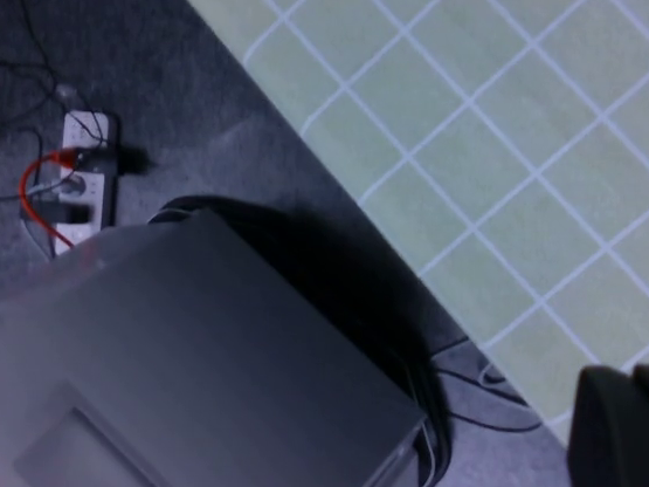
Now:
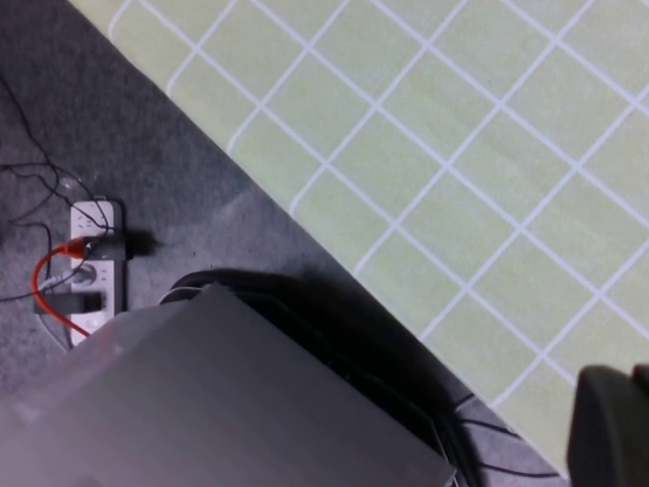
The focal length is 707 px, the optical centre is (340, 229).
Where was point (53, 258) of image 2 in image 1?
[42, 165]
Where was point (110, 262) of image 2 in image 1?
[101, 176]
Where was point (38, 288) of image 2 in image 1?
[25, 194]
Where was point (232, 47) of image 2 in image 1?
out of view
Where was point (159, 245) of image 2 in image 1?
[152, 165]
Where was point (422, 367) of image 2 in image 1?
[403, 314]
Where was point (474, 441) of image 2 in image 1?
[445, 391]
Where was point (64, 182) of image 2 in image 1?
[61, 89]
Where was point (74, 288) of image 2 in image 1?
[61, 198]
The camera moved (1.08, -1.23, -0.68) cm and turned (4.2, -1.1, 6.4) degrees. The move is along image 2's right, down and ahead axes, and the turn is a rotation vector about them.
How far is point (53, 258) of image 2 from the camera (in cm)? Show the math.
Same point in image 1: (42, 165)
Lens distortion: small
With the camera's turn undone = (42, 165) rotated by (-4.2, 1.1, -6.4) degrees = (56, 250)
Disparity in y = 250 - 258 = -8 px, too small to triangulate
Estimated depth ≈ 118.5 cm
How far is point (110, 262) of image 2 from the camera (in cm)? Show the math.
Same point in image 1: (101, 176)
Lens distortion: small
With the camera's turn undone = (101, 176) rotated by (-4.2, 1.1, -6.4) degrees = (115, 254)
Disparity in y = 254 - 262 = -8 px, too small to triangulate
Estimated depth ≈ 115.4 cm
